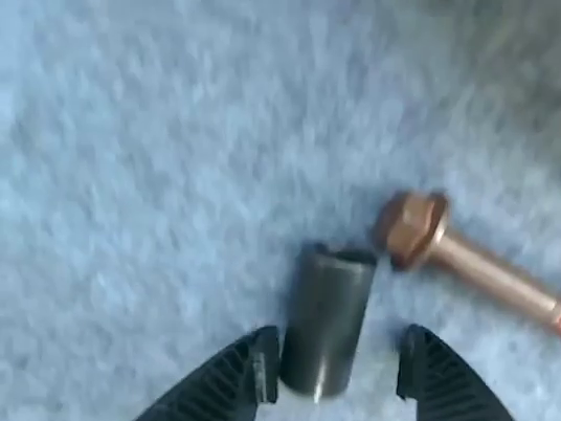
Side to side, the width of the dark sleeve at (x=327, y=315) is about 1.9 cm.
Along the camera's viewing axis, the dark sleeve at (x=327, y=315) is 11.6 cm out.
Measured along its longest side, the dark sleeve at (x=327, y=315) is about 3.6 cm.
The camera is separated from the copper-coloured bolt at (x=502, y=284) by 11.6 cm.
